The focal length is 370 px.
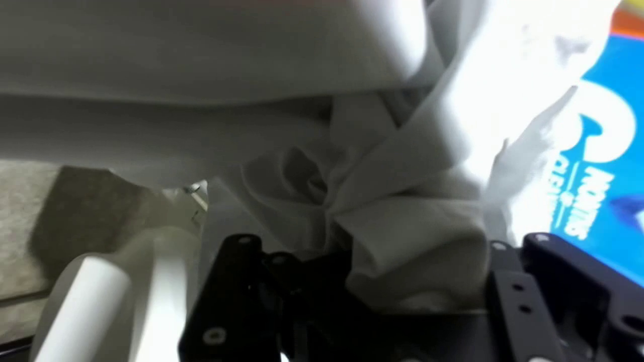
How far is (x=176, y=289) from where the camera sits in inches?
22.27

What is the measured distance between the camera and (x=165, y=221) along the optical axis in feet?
2.397

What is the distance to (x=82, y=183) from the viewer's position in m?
1.072

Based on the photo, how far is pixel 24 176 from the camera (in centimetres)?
97.0

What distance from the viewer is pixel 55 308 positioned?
65.8cm

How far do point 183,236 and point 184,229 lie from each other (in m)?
0.027

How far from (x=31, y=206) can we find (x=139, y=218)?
0.296 metres

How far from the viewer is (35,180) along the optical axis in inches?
39.03

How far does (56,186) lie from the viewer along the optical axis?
40.65 inches

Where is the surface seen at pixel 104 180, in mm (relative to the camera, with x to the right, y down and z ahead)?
(-658, -8, 1109)

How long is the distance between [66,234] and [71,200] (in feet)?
0.384

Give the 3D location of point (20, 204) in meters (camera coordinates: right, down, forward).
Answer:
(-0.816, 0.058, 0.995)

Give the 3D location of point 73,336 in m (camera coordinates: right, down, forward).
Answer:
(-0.424, 0.261, 0.626)

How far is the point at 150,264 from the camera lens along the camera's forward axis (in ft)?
1.961

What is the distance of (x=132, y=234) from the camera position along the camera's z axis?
125.2 cm

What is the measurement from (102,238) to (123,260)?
26.53 inches

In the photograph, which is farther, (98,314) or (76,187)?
(76,187)

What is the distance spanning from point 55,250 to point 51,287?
0.141 m

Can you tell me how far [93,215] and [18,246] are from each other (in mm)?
195

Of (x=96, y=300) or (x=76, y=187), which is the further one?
(x=76, y=187)
